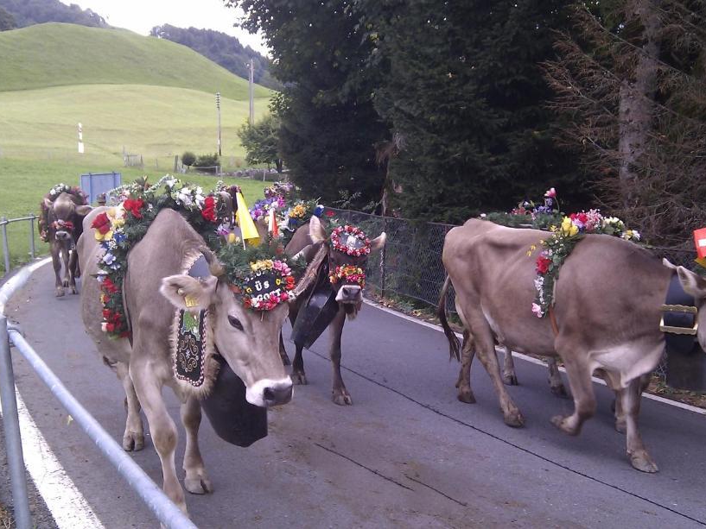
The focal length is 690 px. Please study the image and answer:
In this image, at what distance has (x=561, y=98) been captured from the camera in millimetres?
10623

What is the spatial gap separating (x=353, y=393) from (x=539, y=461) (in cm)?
234

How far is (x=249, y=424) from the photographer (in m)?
4.55

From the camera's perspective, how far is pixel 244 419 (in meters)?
4.52

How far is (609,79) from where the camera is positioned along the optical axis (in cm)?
917

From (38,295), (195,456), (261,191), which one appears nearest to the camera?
(195,456)

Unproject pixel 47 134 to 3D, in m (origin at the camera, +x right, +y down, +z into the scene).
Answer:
(-28.43, -12.17, 64.90)

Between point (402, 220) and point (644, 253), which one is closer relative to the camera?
point (644, 253)

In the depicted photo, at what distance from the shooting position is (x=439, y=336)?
10189 millimetres

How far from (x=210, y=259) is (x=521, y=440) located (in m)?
3.35

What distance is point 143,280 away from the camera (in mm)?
4844

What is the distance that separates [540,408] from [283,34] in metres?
13.3

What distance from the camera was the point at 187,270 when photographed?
4705mm

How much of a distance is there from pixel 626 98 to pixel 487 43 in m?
2.64

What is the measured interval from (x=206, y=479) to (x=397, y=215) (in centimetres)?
1046

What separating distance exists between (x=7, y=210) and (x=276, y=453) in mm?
24906

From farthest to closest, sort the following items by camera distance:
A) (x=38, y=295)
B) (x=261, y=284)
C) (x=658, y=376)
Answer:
1. (x=38, y=295)
2. (x=658, y=376)
3. (x=261, y=284)

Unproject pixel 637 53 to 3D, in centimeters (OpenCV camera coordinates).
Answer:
(366, -272, 883)

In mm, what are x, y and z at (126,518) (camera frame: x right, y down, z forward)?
(-1479, 1660, 4539)

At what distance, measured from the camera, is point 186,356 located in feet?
14.4

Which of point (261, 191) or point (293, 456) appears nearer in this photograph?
point (293, 456)

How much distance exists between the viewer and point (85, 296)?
6.16 m

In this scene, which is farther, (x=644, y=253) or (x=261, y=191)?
(x=261, y=191)
